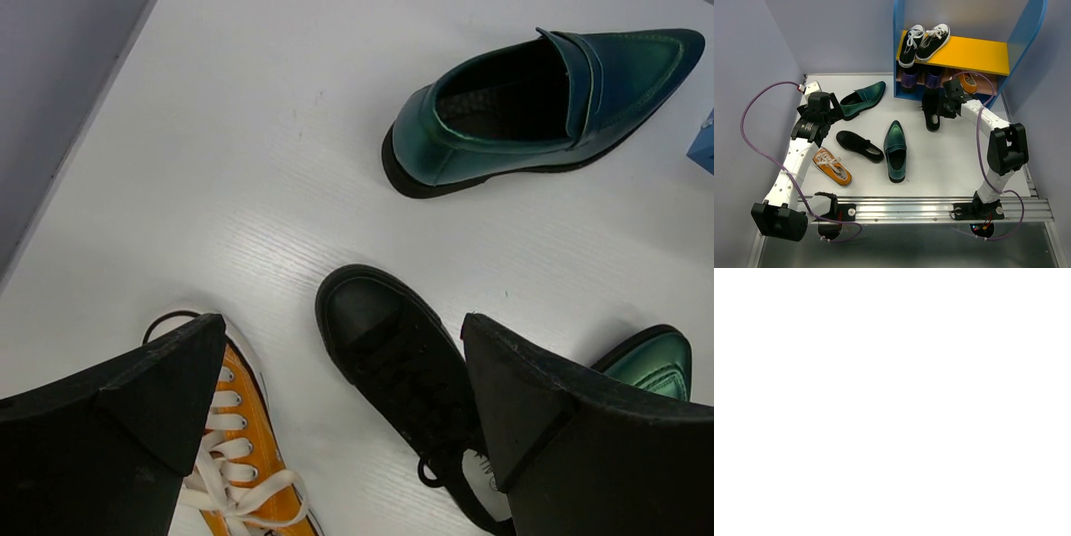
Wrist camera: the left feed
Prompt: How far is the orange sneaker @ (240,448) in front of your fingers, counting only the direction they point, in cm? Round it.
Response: Roughly 1 centimetre.

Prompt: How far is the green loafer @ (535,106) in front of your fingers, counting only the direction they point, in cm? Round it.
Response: Roughly 25 centimetres.

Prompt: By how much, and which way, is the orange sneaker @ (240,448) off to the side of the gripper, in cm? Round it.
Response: 7 centimetres left.

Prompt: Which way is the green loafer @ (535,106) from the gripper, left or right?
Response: Right.

